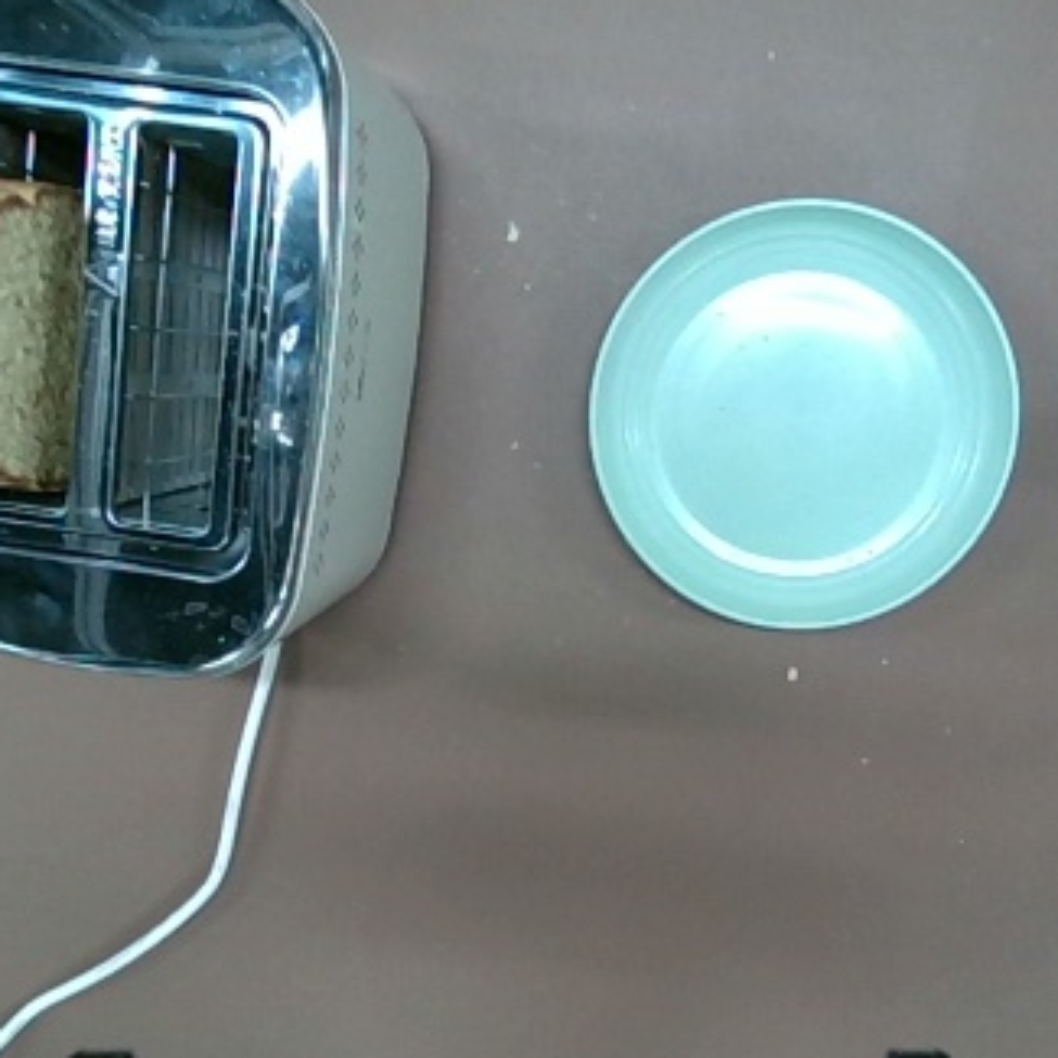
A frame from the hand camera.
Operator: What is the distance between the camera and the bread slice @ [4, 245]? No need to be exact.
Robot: 41 cm
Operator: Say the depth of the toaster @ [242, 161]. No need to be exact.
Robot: 42 cm
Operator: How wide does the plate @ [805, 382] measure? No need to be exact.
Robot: 20 cm
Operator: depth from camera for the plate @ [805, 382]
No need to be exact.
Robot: 60 cm
